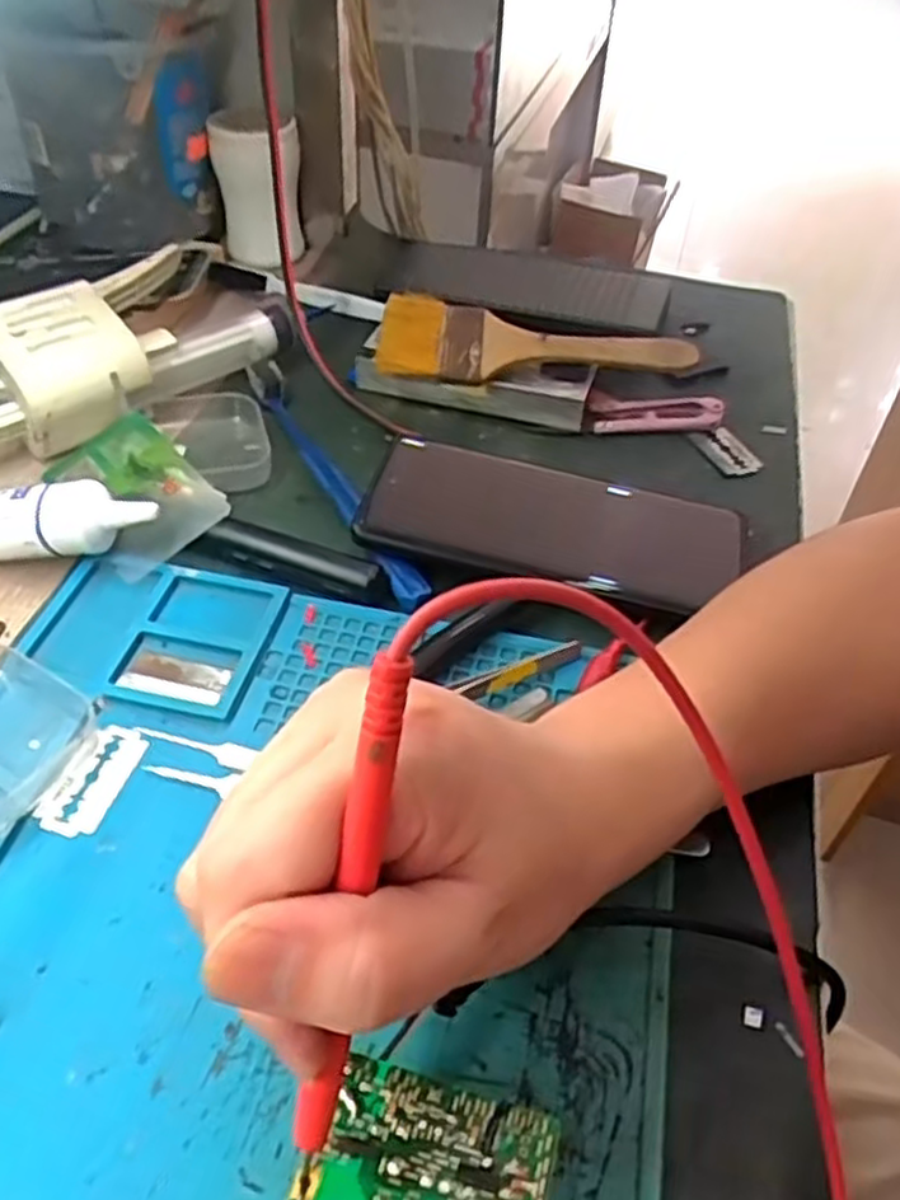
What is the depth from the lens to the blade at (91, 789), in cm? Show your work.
Edges: (127, 728), (55, 834)
Actual span across the view: about 4.3 cm
Apparent span = sqrt((127 - 55)^2 + (834 - 728)^2) = 128 px
Focal length: about 890 px
Depth = focal length * actual span / apparent span = 890 * 4.3 / 128 = 29.9 cm
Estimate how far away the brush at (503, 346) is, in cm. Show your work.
Edges: (379, 325), (698, 364)
Actual span across the view: about 16.7 cm
Apparent span = sqrt((698 - 379)^2 + (364 - 325)^2) = 321 px
Depth = focal length * actual span / apparent span = 890 * 16.7 / 321 = 46.3 cm
